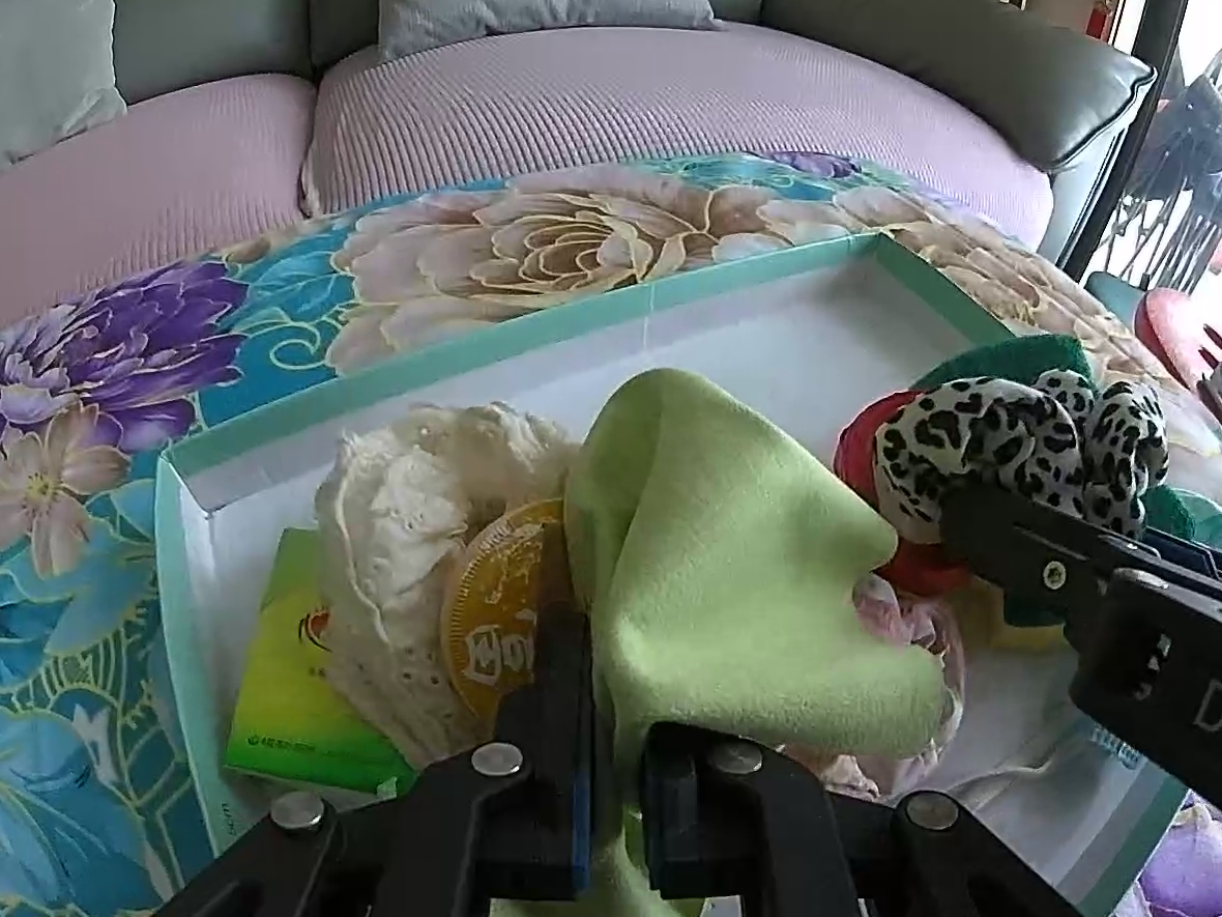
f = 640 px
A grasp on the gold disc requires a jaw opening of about 0.017 metres.
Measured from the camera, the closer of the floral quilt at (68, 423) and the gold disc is the gold disc.
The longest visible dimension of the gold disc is 0.041 metres.
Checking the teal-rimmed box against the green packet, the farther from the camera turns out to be the teal-rimmed box.
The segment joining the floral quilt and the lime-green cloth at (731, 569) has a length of 0.264 metres.
